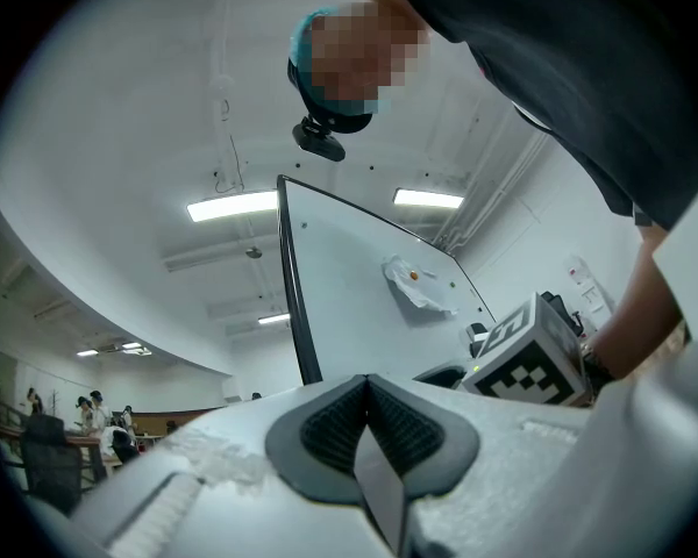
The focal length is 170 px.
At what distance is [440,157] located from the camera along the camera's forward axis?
7.781 feet

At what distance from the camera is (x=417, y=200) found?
79.60 inches

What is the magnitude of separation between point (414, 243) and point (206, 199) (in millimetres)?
1746

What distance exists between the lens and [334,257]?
1.121 ft

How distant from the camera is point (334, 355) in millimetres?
212

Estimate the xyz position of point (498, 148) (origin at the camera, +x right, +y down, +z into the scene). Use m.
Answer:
(2.466, -2.245, 1.963)

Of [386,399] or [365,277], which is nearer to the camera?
[386,399]

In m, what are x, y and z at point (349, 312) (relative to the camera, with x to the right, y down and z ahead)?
(0.001, 0.053, 0.274)

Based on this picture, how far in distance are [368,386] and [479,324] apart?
62.2cm

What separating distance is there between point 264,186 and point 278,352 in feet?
12.990

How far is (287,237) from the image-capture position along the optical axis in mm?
300

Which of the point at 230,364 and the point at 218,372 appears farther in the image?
the point at 230,364

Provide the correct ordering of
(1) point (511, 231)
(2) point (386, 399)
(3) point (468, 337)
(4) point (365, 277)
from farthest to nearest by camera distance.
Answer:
(1) point (511, 231)
(3) point (468, 337)
(4) point (365, 277)
(2) point (386, 399)

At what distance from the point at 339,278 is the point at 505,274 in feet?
12.468

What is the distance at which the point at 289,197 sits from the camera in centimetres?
38.9

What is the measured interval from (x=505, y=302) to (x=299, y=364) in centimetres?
397.8

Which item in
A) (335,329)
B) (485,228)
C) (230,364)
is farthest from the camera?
(230,364)

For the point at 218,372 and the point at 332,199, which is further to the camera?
the point at 218,372

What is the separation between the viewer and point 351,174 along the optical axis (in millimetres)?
2376

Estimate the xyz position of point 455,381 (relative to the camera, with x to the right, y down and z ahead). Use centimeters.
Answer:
(11.8, 11.6, 15.9)

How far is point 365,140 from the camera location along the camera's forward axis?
1996mm

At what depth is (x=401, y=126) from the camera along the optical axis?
190.3 cm

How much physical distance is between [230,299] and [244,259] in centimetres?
127.8
